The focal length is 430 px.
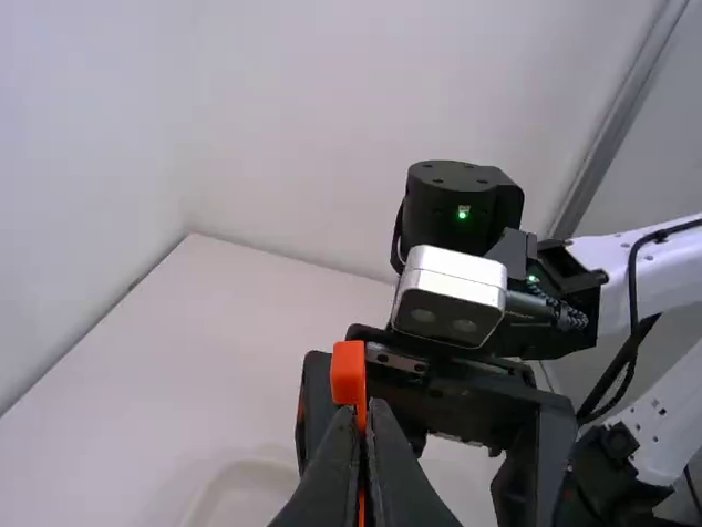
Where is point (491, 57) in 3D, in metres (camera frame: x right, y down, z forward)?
(0.252, -0.371, 0.770)

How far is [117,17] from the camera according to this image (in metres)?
0.591

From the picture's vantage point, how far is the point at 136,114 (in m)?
0.691

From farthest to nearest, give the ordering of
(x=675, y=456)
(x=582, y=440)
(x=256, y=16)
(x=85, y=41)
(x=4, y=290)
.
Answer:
(x=256, y=16) → (x=85, y=41) → (x=4, y=290) → (x=582, y=440) → (x=675, y=456)

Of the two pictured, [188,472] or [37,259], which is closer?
[188,472]

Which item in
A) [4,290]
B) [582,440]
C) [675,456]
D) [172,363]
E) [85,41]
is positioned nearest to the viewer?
[675,456]

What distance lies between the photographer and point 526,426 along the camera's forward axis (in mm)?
206

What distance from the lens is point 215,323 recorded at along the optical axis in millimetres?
747

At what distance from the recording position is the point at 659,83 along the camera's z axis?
72.5cm

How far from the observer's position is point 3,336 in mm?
520

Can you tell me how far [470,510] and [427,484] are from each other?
0.585m

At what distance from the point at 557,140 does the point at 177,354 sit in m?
0.782

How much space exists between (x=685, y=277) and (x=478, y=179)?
0.572 ft

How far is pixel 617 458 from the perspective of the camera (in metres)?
0.426

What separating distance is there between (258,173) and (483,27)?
51.0cm

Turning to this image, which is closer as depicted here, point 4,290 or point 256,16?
point 4,290

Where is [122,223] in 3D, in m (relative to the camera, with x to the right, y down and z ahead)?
(-0.379, -0.067, 0.722)

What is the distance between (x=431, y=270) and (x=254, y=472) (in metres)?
0.432

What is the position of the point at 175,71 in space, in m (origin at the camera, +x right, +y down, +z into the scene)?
(-0.314, -0.344, 0.780)

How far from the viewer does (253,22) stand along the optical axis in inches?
30.85

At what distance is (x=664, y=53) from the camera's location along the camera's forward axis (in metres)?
0.715

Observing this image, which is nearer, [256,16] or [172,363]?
[172,363]

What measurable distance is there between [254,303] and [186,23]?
0.519 metres
